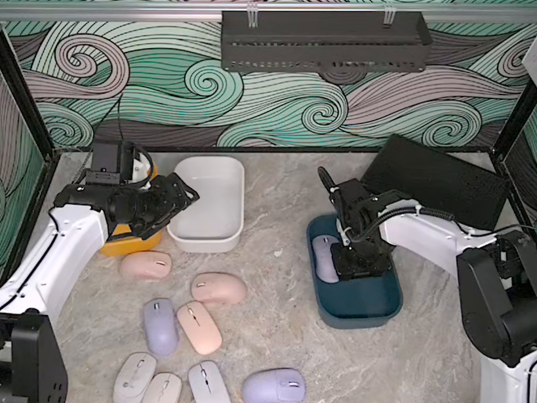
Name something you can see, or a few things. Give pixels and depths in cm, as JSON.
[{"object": "purple slim mouse", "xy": [161, 327], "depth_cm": 90.9}, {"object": "white mouse", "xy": [138, 370], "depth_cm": 85.2}, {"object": "pale lilac white mouse", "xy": [208, 385], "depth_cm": 83.4}, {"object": "pink mouse near yellow box", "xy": [135, 264], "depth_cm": 100.1}, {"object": "pink rounded mouse", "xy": [217, 289], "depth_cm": 95.2}, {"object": "black briefcase", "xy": [439, 175], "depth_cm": 112.6}]
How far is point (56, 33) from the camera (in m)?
1.03
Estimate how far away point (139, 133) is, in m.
1.24
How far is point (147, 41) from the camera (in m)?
1.05
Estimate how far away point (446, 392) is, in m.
0.85
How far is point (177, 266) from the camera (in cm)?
101.4
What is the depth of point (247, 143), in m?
1.26
